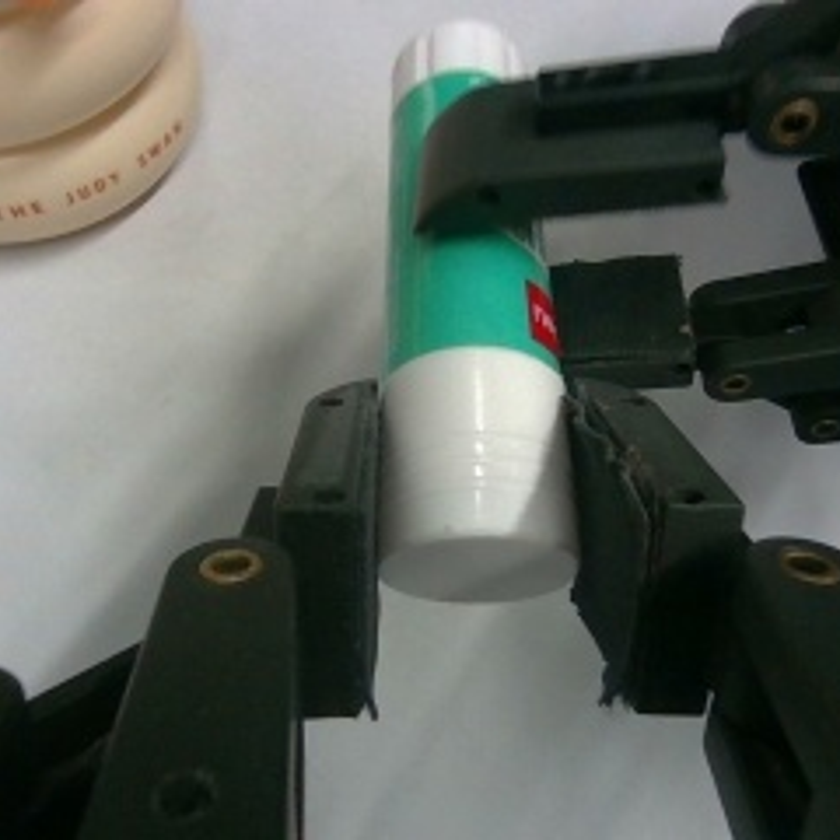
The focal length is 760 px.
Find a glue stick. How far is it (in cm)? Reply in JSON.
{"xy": [477, 530], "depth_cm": 7.5}
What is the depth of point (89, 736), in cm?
6.6
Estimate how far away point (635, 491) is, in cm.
7.2
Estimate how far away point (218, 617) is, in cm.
6.3
